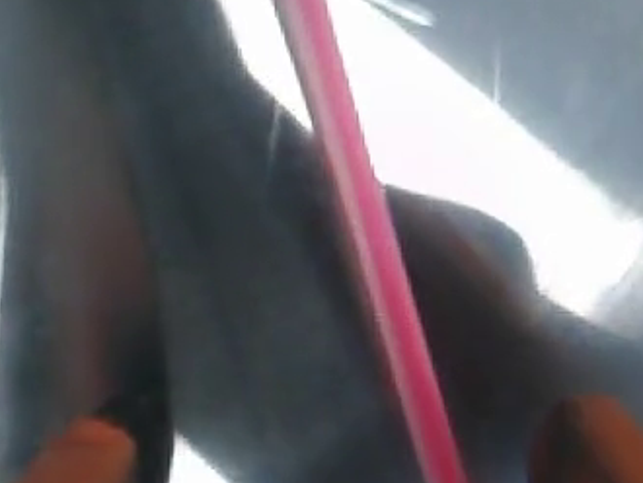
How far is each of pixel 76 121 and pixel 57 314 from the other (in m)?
0.025

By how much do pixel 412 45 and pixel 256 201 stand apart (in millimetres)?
28

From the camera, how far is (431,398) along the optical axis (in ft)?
0.425

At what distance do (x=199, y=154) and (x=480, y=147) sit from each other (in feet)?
0.118

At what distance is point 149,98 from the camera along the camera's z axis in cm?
11.9

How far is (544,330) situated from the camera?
0.422ft

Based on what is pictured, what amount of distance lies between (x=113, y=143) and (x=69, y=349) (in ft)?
0.089

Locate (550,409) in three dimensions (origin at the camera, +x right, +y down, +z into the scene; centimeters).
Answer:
(3.1, 2.3, 13.0)

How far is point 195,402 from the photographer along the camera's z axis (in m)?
0.128

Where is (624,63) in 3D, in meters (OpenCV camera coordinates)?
(0.039, -0.023, 0.122)

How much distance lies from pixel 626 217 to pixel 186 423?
64mm

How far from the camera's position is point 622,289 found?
128mm

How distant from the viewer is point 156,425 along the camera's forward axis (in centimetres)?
11.2

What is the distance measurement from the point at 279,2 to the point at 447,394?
56mm

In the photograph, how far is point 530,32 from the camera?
121 millimetres

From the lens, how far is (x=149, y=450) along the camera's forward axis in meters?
0.107

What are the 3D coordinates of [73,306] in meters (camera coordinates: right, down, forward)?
(-0.031, 0.008, 0.124)

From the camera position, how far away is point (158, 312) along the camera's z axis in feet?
0.410
